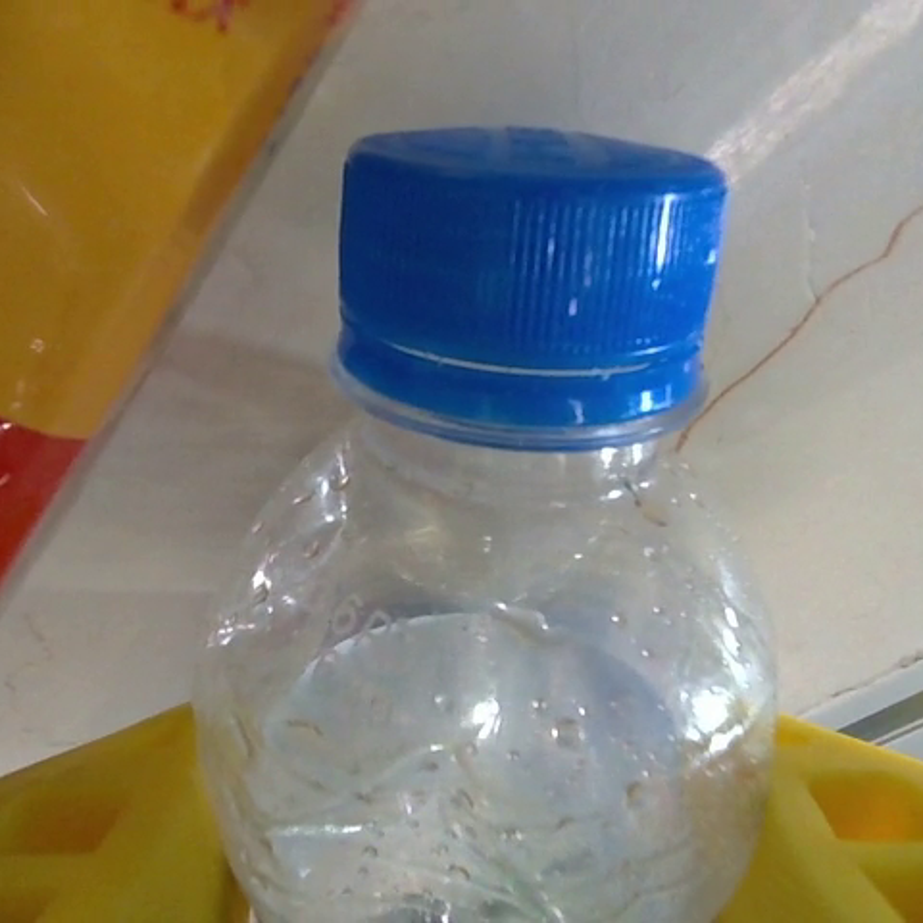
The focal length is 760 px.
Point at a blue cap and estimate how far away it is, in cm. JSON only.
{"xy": [527, 268], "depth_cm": 6.0}
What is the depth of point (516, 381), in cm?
6.5
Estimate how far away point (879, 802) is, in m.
0.068
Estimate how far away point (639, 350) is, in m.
0.065
